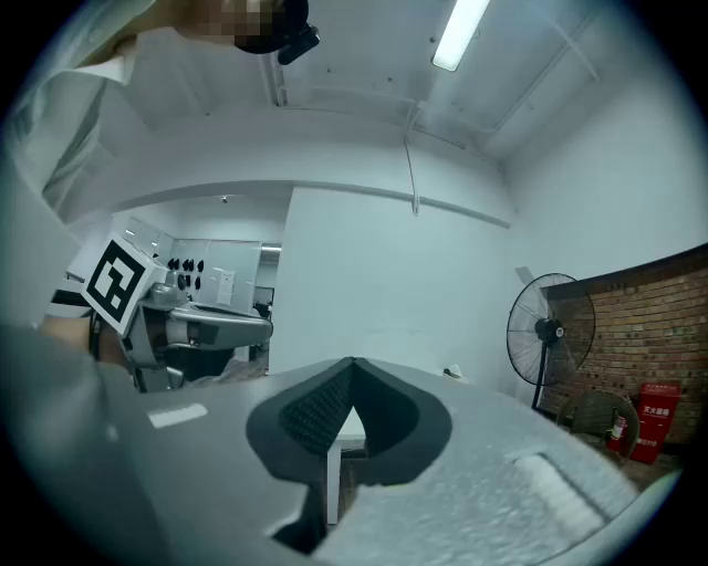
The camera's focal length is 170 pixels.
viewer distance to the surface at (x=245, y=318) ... 157mm
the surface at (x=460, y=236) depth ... 1322mm
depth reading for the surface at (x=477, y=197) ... 1365mm
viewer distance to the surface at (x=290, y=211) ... 1183mm
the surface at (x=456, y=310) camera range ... 1198mm
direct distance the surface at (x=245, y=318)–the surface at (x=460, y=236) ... 1636mm
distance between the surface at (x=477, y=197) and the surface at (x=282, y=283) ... 1952mm
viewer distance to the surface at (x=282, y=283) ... 1090mm
